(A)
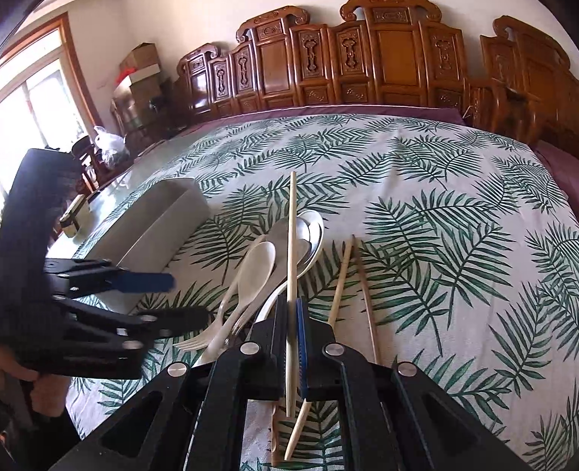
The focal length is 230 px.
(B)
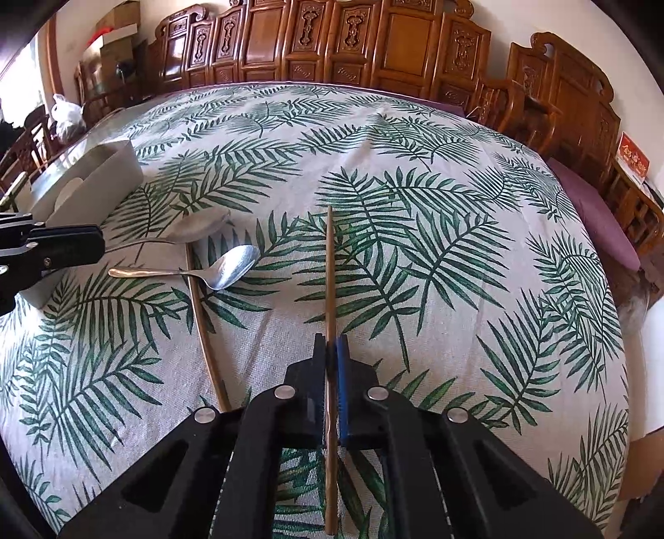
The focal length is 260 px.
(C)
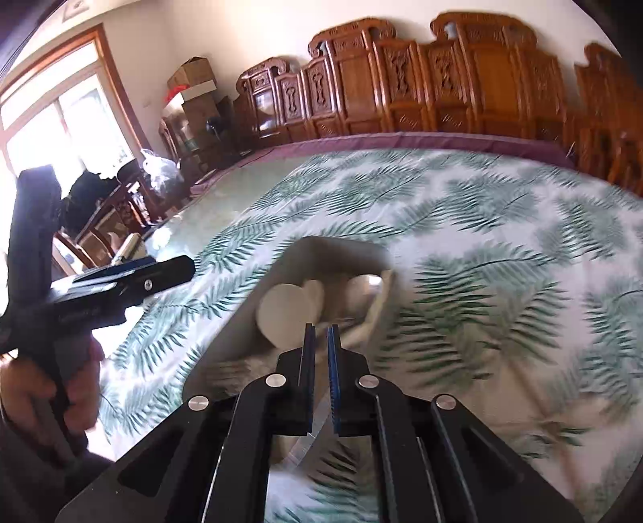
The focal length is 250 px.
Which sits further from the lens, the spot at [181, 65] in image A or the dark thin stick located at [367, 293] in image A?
spot at [181, 65] in image A
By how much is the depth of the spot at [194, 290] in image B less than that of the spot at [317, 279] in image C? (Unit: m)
0.137
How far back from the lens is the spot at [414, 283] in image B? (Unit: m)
0.157
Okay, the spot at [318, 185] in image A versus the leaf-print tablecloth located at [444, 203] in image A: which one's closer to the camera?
leaf-print tablecloth located at [444, 203] in image A
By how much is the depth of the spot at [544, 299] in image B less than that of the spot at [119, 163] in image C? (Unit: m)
1.480
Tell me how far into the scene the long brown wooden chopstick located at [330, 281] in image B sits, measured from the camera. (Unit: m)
0.152
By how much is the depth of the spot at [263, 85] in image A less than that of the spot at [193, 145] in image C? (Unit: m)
0.278
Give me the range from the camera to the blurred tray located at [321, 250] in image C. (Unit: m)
0.265
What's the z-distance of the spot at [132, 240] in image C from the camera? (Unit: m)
0.504
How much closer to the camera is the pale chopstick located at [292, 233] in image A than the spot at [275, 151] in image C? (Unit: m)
1.227
